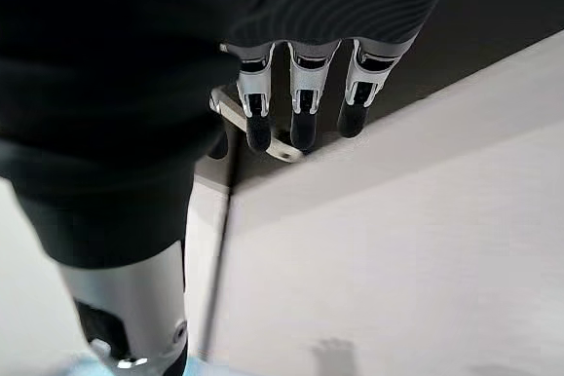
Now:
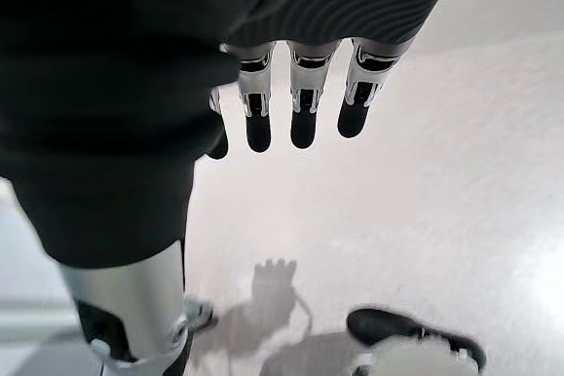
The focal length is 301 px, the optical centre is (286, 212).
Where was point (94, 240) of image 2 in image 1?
on the gripper
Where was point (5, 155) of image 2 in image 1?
on the gripper
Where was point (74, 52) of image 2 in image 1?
on the gripper
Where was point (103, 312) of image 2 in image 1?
on the gripper
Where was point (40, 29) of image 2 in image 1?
on the gripper
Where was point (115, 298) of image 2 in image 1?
on the gripper
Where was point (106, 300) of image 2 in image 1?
on the gripper
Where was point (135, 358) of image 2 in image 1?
on the gripper
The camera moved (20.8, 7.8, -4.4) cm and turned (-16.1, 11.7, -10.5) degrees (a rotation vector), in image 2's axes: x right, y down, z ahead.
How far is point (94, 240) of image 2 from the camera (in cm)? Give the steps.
Match in image 1: it moves with the camera, so can't triangulate
Depth by eye ~ 5.2 cm
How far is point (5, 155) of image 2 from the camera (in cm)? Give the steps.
Match in image 1: it moves with the camera, so can't triangulate
Depth by eye ~ 4.4 cm
